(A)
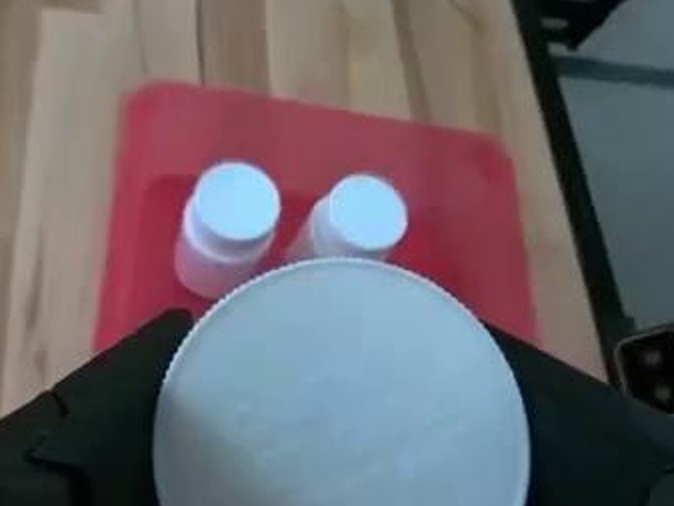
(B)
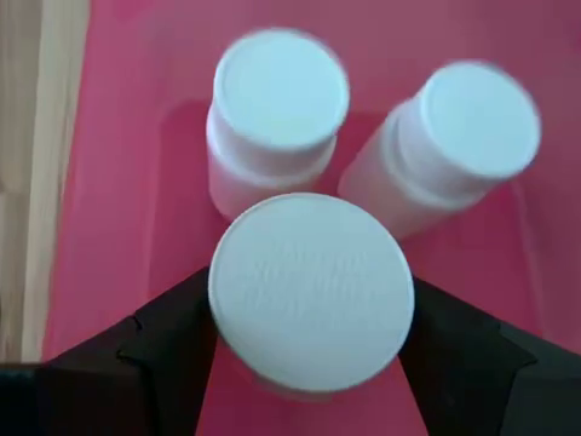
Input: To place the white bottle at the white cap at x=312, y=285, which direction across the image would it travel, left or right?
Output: left
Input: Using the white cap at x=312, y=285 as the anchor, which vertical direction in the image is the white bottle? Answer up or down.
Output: up
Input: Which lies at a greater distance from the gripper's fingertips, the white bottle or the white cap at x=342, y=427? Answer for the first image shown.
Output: the white bottle
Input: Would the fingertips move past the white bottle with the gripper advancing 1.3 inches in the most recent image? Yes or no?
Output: yes
